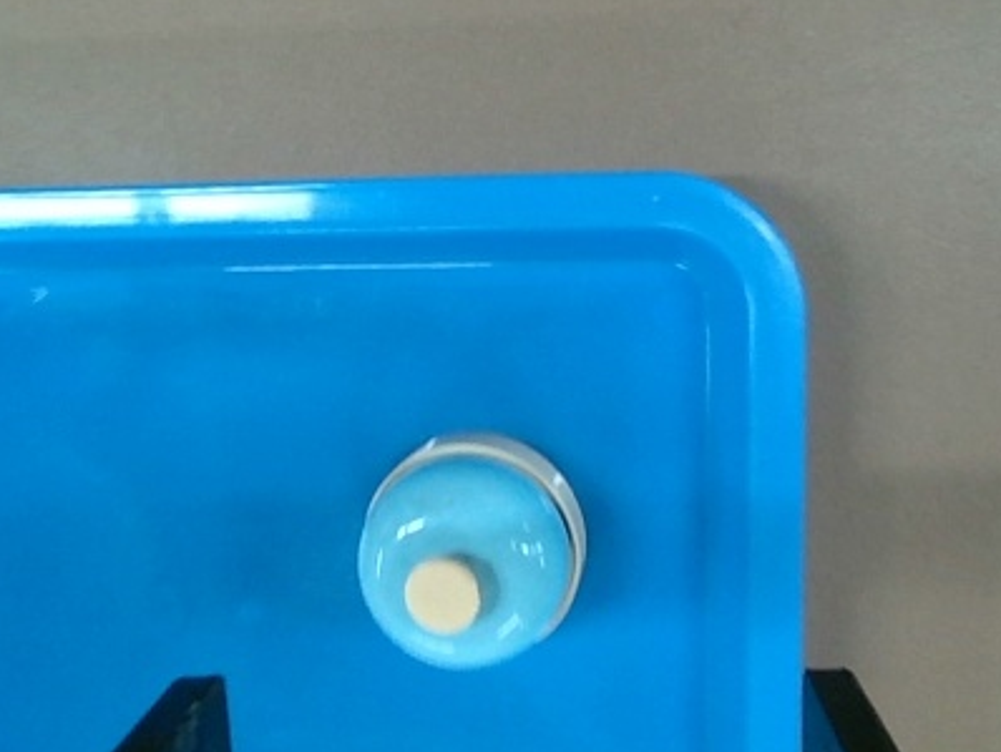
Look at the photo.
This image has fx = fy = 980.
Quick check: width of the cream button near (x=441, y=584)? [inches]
0.8 in
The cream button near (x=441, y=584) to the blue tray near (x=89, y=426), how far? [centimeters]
13.2 cm
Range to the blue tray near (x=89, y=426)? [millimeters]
299 mm
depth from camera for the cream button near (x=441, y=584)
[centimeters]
24.6 cm
